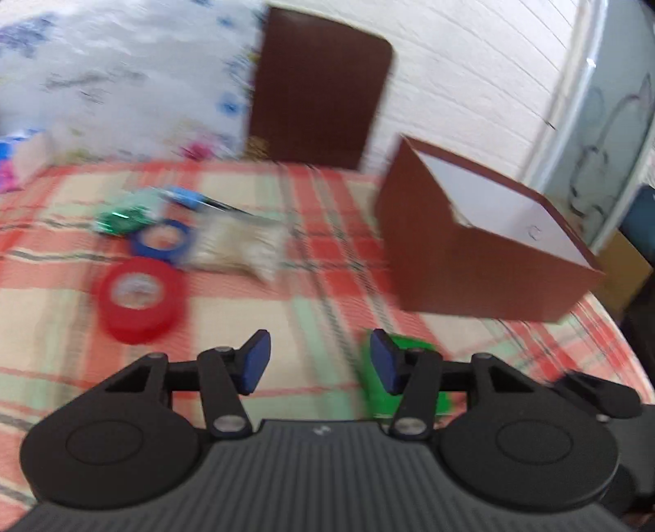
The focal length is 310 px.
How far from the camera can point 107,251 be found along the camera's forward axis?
0.234m

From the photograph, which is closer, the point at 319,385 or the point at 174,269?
the point at 319,385

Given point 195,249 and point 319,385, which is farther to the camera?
point 195,249

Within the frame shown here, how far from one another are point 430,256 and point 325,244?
0.122 meters

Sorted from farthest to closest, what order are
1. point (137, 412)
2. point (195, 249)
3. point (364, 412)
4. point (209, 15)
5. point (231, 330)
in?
1. point (209, 15)
2. point (195, 249)
3. point (231, 330)
4. point (364, 412)
5. point (137, 412)

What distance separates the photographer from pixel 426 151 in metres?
0.356

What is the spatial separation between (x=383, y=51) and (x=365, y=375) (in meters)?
0.458

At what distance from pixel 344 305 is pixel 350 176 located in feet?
0.883

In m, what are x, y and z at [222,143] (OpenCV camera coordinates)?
(-0.146, -0.184, 0.422)

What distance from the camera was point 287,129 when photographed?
1.442 feet

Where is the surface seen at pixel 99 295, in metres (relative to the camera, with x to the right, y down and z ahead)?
(-0.162, 0.024, 0.182)

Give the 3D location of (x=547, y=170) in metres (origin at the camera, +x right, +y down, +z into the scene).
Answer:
(0.631, -0.259, 0.638)

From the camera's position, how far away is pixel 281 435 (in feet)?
0.185

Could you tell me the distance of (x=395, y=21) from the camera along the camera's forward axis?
374 mm

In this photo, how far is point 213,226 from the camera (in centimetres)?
26.7

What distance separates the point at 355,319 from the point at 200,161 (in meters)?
0.315

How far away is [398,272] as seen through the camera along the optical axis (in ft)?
0.986

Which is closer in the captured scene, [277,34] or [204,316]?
[204,316]

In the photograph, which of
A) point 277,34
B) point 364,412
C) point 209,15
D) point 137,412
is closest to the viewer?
point 137,412

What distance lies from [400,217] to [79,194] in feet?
1.248

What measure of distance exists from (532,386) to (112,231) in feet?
1.014

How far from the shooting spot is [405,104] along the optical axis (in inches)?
19.10

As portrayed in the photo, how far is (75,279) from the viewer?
0.199 meters
